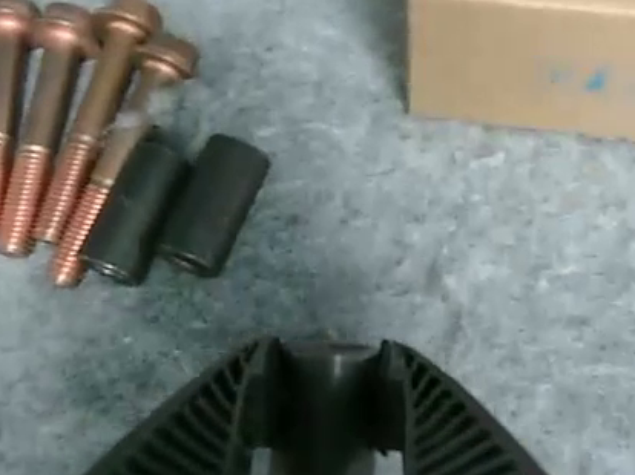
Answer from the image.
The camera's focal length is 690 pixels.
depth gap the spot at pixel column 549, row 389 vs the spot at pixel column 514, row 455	6.5 cm
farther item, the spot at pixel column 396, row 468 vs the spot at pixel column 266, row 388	the spot at pixel column 396, row 468
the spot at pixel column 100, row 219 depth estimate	17.7 cm
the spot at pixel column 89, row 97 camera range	19.4 cm
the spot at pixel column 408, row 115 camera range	19.1 cm
